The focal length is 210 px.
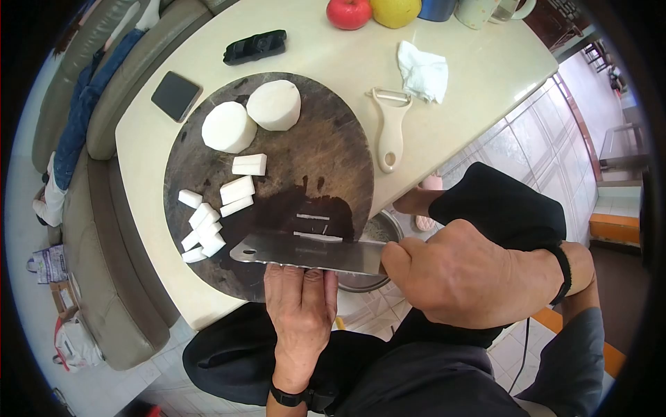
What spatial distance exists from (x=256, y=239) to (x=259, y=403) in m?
0.301

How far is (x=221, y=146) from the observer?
20.8 centimetres

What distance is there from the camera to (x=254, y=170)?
230 mm

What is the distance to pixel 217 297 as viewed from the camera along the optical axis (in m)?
0.300

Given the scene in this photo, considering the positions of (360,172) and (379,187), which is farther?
(379,187)

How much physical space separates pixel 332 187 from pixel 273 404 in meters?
0.329

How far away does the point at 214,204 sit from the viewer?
0.255 metres

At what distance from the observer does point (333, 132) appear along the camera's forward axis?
9.17 inches

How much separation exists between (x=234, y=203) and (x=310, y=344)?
0.181 m

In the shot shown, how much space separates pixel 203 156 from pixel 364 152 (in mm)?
219

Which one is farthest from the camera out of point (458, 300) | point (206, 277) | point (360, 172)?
point (206, 277)

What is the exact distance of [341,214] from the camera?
0.238m

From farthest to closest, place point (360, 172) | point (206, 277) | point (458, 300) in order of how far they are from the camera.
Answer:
point (206, 277), point (360, 172), point (458, 300)

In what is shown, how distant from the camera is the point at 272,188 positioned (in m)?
0.245

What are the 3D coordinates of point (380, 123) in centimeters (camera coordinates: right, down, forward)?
(6.7, -13.2, 26.8)

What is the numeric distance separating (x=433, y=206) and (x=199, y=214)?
1.447 ft

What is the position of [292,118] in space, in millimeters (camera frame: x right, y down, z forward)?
(-42, -111, 213)

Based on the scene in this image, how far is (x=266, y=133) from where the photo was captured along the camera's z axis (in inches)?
9.50

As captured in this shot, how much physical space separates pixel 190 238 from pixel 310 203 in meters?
0.175

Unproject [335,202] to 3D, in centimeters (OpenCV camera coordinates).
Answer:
(0.4, -2.0, 23.8)

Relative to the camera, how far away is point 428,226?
71.3cm

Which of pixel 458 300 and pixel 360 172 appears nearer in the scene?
pixel 458 300
